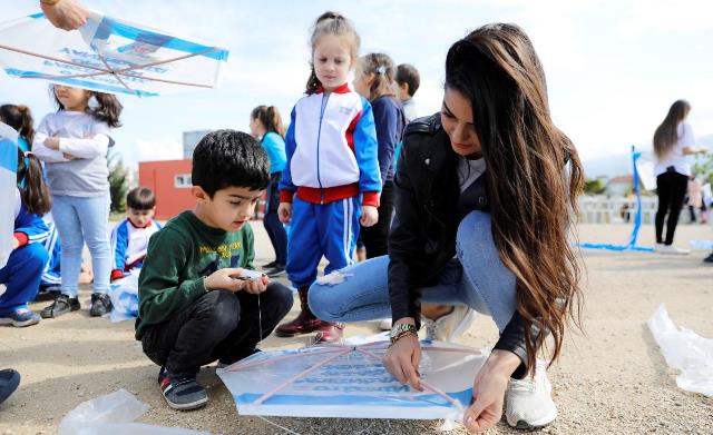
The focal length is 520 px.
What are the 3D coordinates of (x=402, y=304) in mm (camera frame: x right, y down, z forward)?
(128, 240, 1436)

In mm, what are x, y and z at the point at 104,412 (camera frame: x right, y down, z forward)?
(-663, 512, 1363)

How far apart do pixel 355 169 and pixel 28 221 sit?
174 centimetres

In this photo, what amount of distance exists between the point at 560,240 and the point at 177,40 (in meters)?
1.83

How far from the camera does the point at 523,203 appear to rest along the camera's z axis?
1220 mm

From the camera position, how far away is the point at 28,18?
2279 millimetres

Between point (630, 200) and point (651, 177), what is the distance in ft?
29.9

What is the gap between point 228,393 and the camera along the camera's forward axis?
158 cm

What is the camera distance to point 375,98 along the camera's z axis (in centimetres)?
287

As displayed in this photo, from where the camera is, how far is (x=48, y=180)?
2.83 m

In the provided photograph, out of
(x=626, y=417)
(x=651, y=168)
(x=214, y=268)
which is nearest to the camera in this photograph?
(x=626, y=417)

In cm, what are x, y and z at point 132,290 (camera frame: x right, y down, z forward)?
(-117, 38, 271)

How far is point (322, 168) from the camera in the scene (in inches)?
90.7

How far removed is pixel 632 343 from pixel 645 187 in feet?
13.1

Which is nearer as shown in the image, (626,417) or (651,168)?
(626,417)

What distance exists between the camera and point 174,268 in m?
1.52

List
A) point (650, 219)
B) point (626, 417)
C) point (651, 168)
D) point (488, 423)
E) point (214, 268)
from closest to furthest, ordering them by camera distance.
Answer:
1. point (488, 423)
2. point (626, 417)
3. point (214, 268)
4. point (651, 168)
5. point (650, 219)

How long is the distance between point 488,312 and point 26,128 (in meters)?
2.78

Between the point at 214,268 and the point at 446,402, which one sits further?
the point at 214,268

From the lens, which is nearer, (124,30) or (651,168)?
(124,30)

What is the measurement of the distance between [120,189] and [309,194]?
20.3 metres

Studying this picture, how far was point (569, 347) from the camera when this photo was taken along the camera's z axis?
2.09 meters

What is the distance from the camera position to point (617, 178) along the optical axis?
39.5 metres
